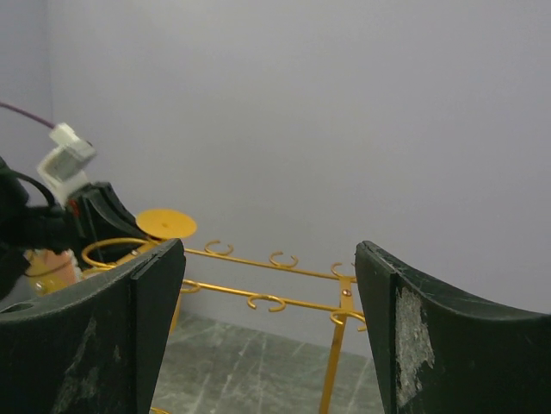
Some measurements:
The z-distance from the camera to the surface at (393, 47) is 60.6 cm.
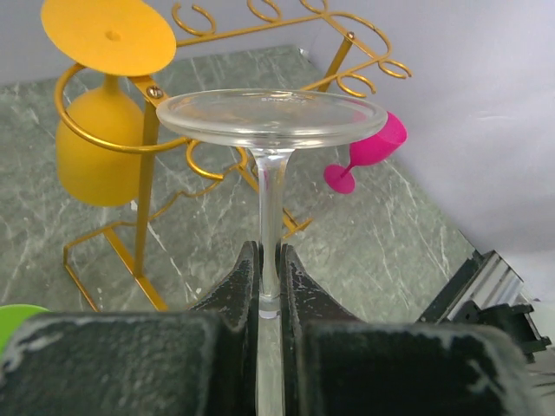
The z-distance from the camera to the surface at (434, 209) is 79.7 cm.
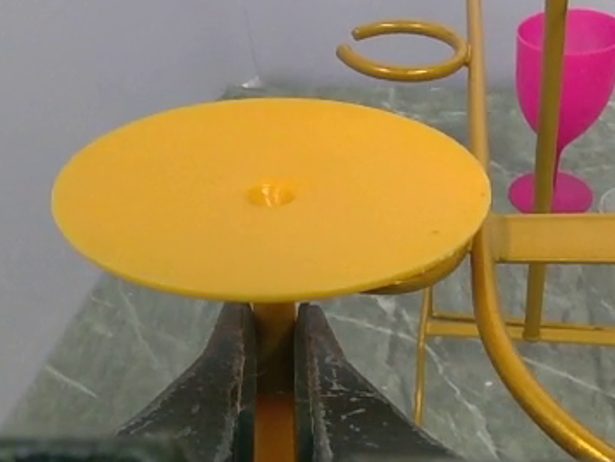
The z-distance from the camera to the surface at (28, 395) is 53.0 cm.
